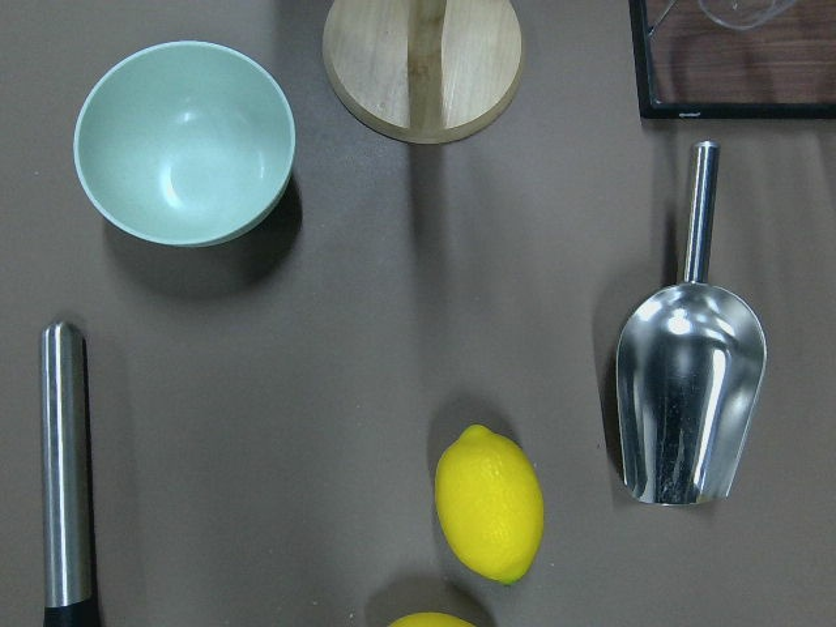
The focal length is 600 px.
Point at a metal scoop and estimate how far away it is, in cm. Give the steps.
Position in the image: (692, 346)
Opposite edges: (637, 310), (764, 346)
Size in the image = √((764 − 637)² + (346 − 310)²) = 132 px
Real size ≈ 8.5 cm
Distance from the camera = focal length × real size ÷ size in the image = 600 × 8.5 ÷ 132 = 38.6 cm
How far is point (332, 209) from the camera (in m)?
0.43
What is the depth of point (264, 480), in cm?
39.5
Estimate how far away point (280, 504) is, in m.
0.39
